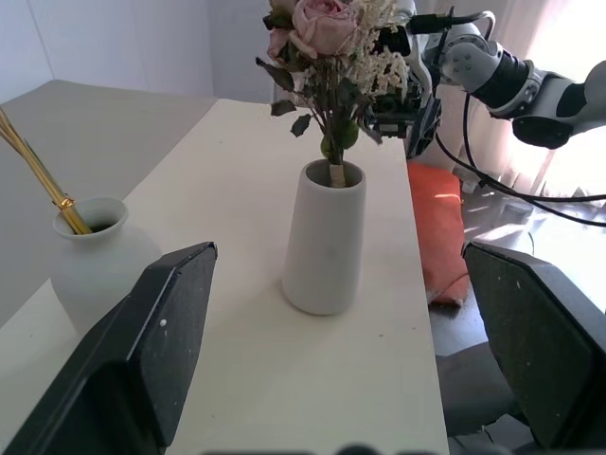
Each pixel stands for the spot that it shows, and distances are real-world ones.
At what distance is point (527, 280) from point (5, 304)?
445 millimetres

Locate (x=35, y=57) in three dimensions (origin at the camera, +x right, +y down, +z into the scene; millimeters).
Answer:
(-580, -376, 789)

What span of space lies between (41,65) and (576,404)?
1.05 meters

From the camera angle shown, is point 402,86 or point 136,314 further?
point 402,86

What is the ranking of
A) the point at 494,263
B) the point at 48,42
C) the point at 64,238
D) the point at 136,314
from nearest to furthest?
1. the point at 136,314
2. the point at 494,263
3. the point at 64,238
4. the point at 48,42

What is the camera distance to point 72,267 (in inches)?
9.52

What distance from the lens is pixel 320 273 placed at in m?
0.33

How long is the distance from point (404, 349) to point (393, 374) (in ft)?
0.10

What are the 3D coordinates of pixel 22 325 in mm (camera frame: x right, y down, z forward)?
(-260, 88, 338)

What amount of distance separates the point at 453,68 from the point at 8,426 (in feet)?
1.68

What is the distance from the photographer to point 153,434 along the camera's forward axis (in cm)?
6.6

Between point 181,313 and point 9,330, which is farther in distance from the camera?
point 9,330

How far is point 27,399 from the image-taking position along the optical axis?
0.946 feet

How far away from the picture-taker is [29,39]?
0.77 metres

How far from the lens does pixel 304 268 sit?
333 mm

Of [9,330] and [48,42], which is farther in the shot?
[48,42]

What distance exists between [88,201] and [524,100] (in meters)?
0.43

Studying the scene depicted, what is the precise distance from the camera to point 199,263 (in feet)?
0.29

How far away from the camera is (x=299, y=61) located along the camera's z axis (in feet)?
0.90

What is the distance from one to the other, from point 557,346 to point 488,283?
0.99 inches

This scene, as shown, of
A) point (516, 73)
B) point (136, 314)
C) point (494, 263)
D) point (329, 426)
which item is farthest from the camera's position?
point (516, 73)

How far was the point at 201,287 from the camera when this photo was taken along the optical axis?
89mm

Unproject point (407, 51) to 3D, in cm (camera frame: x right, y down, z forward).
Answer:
(8.8, -15.2, 31.3)
